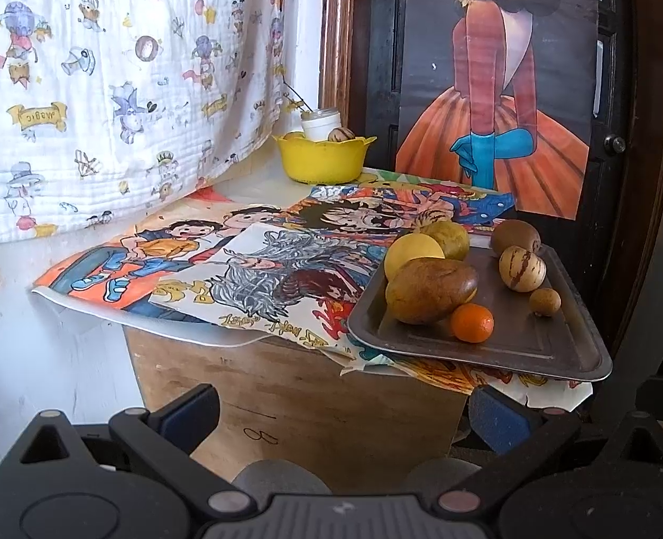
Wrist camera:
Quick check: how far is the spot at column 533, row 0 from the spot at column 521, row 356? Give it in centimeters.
113 cm
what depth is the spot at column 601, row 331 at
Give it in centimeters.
101 cm
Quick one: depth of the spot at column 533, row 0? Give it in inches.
33 in
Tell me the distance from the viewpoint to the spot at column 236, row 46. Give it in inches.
22 in
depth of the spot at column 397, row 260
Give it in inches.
13 in
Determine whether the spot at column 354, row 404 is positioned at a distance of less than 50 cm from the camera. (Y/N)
Y
